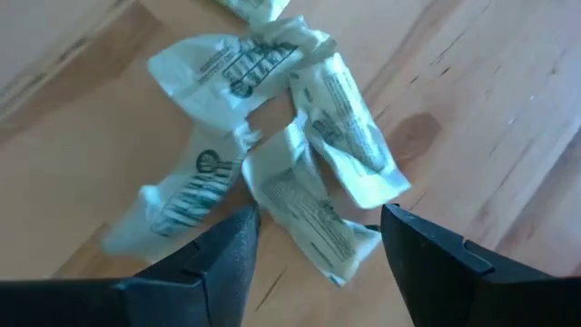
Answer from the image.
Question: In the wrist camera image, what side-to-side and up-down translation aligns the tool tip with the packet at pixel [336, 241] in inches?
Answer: right 0.2 inches, down 0.3 inches

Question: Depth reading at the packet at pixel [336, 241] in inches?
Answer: 4.3 inches

